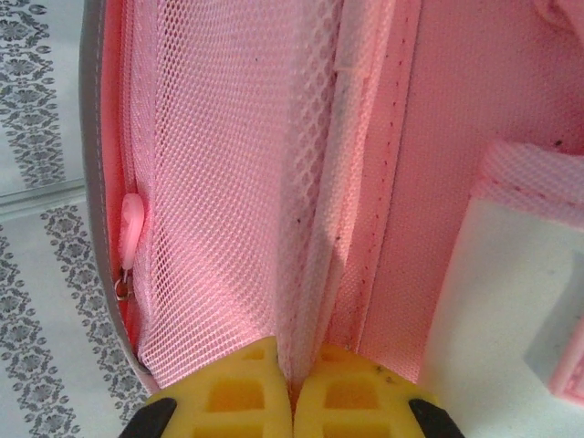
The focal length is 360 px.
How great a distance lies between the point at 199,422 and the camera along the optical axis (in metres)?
0.06

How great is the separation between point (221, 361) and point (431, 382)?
49 mm

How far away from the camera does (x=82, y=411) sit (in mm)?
689

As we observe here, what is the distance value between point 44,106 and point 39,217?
1.088ft

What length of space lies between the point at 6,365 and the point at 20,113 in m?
0.47

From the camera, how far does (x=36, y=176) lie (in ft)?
2.23

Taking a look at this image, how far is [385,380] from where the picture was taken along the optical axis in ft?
0.22

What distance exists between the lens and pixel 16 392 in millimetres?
650

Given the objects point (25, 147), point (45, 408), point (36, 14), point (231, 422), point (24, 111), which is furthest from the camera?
point (45, 408)

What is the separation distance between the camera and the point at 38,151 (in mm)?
602

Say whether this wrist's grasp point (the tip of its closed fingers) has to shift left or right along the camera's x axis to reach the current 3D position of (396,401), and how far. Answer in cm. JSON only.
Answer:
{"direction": "right", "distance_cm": 1.8}

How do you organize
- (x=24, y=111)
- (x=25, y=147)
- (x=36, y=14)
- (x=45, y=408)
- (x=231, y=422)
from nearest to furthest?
(x=231, y=422)
(x=36, y=14)
(x=24, y=111)
(x=25, y=147)
(x=45, y=408)

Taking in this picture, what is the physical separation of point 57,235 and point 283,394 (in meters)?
0.84

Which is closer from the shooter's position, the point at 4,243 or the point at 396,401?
the point at 396,401

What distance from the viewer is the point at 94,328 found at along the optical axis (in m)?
0.74

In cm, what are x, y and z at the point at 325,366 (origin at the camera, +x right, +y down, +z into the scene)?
(0.7, 2.9, 7.3)

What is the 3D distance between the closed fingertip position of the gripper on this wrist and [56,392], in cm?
79.2

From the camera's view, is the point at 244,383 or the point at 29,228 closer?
the point at 244,383

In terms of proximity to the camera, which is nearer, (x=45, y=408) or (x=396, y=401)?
(x=396, y=401)

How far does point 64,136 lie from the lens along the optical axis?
1.943ft

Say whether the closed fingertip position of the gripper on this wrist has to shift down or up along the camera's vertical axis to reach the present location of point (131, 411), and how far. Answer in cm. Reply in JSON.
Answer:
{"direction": "down", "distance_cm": 35.1}

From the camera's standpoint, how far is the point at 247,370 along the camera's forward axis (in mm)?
72

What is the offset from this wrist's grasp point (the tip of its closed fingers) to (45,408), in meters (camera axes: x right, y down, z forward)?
(-0.462, 0.311, 0.570)

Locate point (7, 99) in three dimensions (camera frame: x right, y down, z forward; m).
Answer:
(-0.368, -0.160, 0.459)

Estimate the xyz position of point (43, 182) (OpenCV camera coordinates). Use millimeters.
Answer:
(-501, -80, 715)

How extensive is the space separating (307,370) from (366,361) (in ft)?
0.04

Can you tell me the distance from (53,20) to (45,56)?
2.26 inches
